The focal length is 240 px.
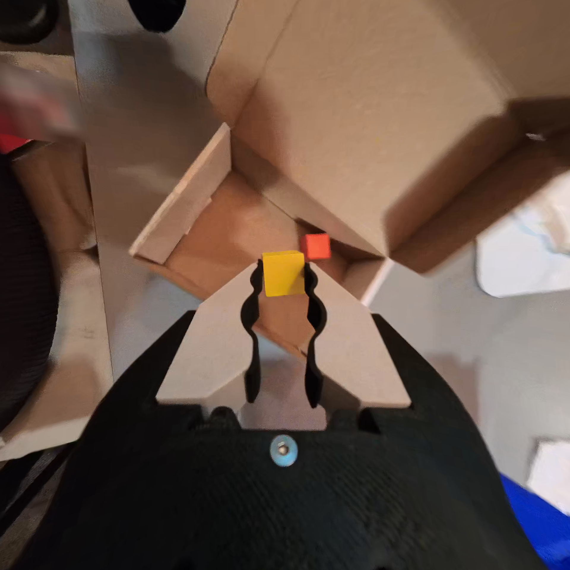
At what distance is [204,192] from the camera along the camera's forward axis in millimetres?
184

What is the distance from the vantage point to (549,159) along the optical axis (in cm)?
11.0

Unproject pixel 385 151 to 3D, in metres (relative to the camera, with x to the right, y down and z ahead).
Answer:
(0.058, -0.078, 0.140)

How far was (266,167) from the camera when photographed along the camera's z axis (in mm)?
166

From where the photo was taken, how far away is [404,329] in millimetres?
263

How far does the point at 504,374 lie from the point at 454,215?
0.932 ft

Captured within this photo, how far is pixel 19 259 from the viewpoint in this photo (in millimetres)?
210

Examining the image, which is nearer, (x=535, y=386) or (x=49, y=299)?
(x=49, y=299)

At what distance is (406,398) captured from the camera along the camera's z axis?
64mm

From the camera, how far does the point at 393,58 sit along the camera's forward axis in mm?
116

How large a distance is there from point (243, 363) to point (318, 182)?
0.130 meters

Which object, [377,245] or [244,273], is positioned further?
[377,245]

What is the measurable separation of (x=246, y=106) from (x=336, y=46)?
5.4 centimetres

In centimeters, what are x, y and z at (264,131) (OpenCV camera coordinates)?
(-1.3, -9.4, 14.7)

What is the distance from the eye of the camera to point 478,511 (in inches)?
1.74

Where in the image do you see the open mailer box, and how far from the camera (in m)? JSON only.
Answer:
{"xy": [215, 240], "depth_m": 0.209}

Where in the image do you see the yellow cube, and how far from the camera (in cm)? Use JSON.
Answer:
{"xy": [282, 272], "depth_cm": 13.5}

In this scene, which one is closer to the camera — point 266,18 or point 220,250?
point 266,18

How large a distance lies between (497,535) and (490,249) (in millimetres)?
318
